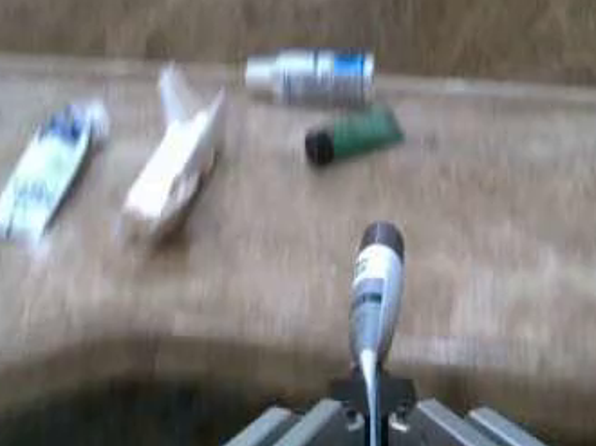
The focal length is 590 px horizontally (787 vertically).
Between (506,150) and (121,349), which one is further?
(506,150)

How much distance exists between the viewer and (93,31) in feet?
2.492

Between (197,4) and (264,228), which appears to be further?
(197,4)

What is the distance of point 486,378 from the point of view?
331mm

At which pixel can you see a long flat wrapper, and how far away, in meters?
(172, 163), 0.467 meters

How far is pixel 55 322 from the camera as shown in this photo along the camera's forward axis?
0.387 metres

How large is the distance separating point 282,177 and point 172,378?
193mm

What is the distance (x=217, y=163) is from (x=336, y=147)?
0.112m

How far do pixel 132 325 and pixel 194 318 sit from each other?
0.037 m

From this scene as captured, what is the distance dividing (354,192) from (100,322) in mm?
216

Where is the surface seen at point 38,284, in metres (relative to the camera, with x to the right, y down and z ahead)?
(-0.178, 0.032, 0.418)

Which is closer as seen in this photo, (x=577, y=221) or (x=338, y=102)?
(x=577, y=221)

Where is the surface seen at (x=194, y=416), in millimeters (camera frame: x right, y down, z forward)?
(-65, 91, 377)

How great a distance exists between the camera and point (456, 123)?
23.19 inches

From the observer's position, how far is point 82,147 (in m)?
0.534

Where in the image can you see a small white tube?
(374, 286)

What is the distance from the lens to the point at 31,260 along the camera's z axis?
0.442 meters

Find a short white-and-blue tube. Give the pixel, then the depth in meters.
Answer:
[313,78], 0.623 meters

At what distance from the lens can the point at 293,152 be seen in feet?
1.833

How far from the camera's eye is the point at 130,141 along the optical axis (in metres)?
0.593
